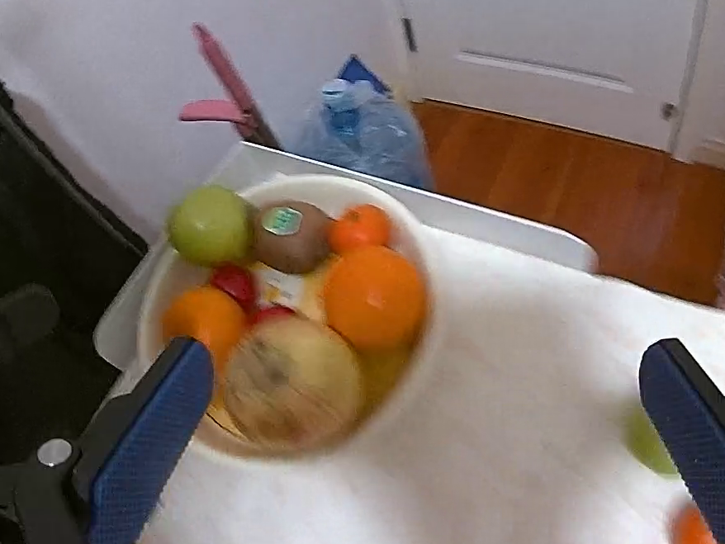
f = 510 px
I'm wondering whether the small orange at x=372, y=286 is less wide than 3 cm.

no

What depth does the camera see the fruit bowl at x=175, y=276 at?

The camera is 31.6 cm from the fruit bowl at x=175, y=276.

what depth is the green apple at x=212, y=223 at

It's 29.0 cm away.

